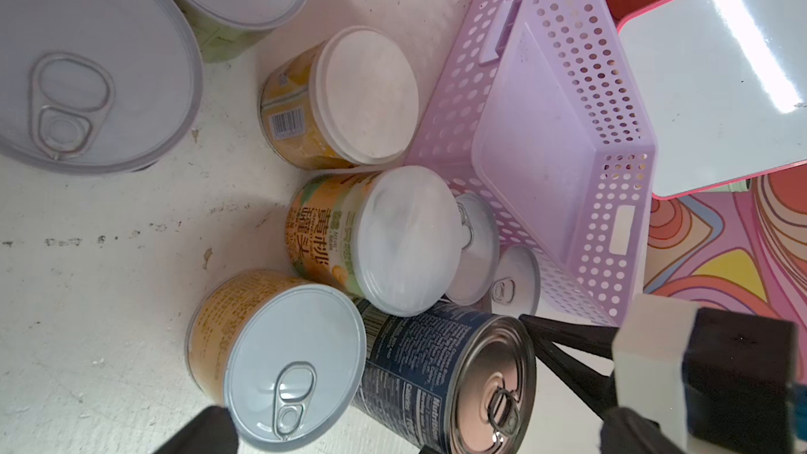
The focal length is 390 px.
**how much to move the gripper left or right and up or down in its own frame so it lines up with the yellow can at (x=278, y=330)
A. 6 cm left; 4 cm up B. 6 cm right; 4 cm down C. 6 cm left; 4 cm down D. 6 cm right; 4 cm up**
C

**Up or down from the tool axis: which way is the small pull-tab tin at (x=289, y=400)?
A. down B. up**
A

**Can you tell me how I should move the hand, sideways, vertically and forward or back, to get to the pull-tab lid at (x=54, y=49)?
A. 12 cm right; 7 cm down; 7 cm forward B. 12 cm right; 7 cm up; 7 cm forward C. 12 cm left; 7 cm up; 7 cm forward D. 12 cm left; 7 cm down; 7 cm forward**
C

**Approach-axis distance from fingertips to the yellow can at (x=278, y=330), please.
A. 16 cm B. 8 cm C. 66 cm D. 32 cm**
B

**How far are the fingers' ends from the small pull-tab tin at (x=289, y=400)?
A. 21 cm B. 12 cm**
B

